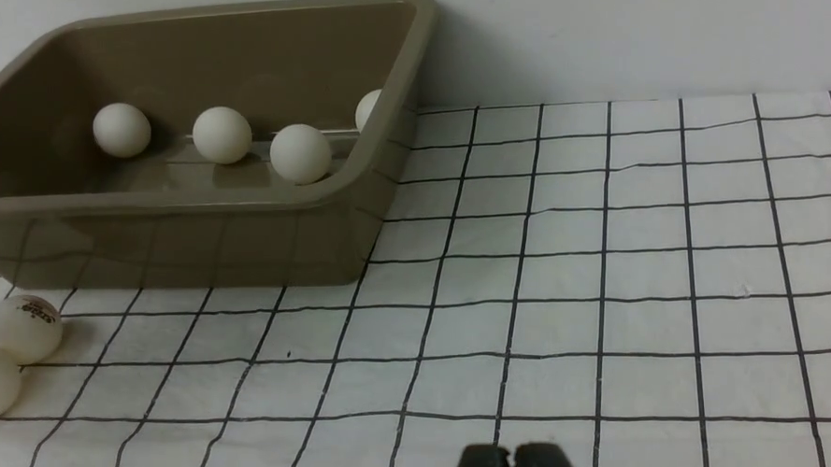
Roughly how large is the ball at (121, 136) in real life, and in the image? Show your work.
Actual size ≈ 3.9 cm
Edges: (121, 103), (121, 157)
Apparent size = 157 − 103 = 54 px
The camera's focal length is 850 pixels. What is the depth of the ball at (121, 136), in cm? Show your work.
Distance from the camera = focal length × actual size / apparent size = 850 × 3.9 / 54 = 61.4 cm
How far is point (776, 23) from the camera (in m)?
0.544
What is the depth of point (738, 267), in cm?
46.1
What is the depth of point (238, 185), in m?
0.595
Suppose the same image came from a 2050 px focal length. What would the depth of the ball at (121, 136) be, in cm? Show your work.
Distance from the camera = focal length × actual size / apparent size = 2050 × 3.9 / 54 = 148.1 cm
